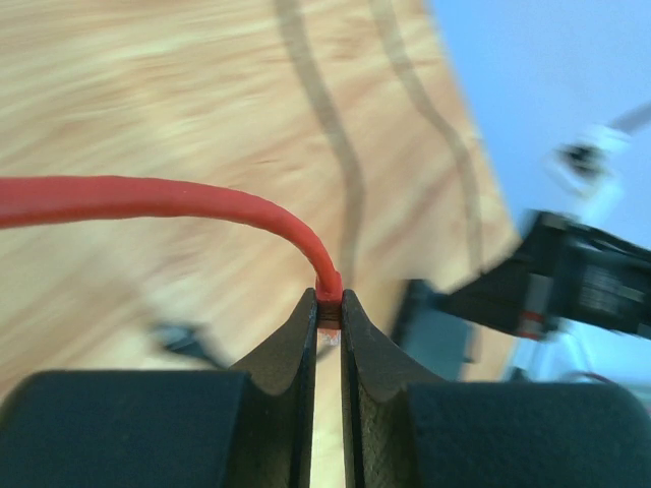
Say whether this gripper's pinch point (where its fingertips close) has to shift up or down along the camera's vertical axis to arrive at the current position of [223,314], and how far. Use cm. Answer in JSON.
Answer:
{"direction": "down", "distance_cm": 2.3}

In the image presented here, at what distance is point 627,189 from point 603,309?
1.056 feet

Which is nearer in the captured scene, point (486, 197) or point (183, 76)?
point (183, 76)

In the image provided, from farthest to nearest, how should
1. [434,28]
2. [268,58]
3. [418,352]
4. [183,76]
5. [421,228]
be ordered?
[434,28], [421,228], [418,352], [268,58], [183,76]

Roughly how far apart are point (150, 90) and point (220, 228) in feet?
0.300

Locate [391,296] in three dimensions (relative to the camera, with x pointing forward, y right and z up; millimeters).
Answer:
(366, 54, -46)

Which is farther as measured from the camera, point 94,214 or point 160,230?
point 160,230

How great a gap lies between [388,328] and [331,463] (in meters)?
0.120

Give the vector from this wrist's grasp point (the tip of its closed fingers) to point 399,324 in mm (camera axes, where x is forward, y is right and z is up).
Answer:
(210, 62, -50)

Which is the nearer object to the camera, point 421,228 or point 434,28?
point 421,228

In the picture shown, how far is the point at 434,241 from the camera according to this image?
1.385 ft

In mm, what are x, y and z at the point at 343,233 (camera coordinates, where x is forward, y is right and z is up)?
(332, 9, 11)

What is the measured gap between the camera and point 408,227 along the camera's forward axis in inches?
15.48

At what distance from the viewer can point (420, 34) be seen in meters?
0.439

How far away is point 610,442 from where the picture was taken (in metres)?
0.030

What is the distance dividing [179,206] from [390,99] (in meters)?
0.350

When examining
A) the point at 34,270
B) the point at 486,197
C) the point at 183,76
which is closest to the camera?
the point at 34,270

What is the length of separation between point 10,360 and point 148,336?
0.199ft

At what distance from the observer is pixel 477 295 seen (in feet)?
1.114

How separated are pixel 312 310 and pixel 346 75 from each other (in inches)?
11.35

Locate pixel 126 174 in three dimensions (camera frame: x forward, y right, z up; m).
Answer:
(0.221, -0.116, 0.041)

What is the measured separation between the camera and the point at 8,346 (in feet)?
0.593

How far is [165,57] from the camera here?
0.797 feet

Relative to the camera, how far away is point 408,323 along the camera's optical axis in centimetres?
34.8

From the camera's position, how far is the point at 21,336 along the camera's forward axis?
185 mm

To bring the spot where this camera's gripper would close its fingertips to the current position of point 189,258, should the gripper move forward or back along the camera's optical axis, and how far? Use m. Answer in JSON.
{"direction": "forward", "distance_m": 0.093}

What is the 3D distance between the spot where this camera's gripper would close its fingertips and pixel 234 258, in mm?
131
